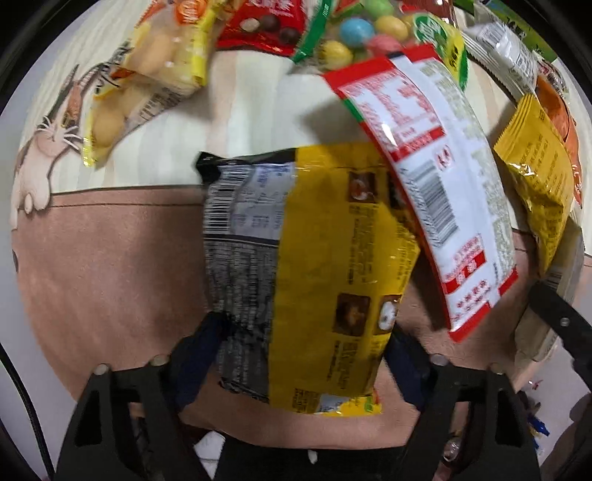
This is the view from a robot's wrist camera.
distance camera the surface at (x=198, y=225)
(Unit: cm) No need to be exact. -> Its depth is about 12cm.
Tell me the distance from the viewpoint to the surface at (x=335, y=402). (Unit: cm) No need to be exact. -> The surface at (x=335, y=402) sits about 9cm away.
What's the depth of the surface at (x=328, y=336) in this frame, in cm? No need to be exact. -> Somewhere near 9cm.
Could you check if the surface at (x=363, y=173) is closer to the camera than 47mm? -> no
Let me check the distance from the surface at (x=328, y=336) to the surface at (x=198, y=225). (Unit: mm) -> They're about 92mm apart.
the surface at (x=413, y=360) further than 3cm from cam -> yes
